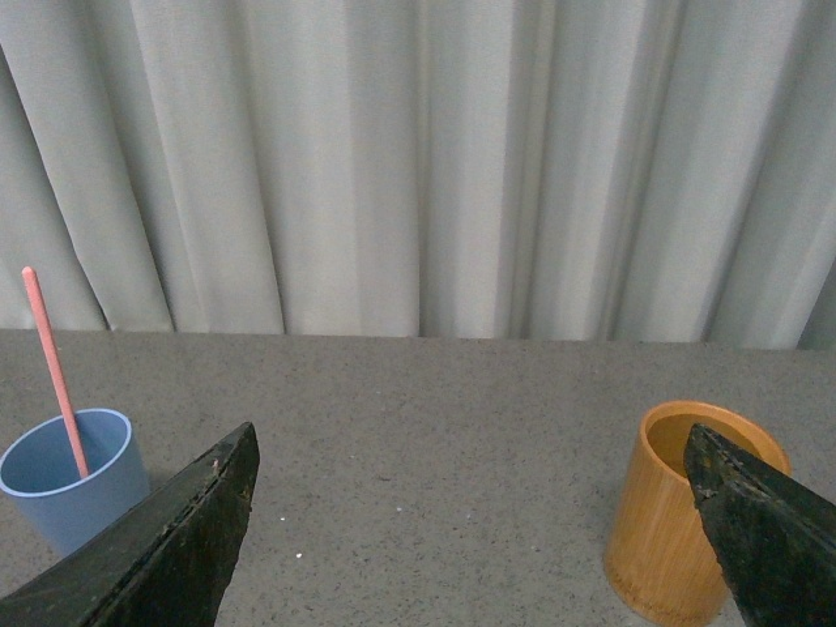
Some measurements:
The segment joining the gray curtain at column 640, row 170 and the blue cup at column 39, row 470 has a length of 24.8 inches.
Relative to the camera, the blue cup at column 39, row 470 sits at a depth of 14.0 inches.
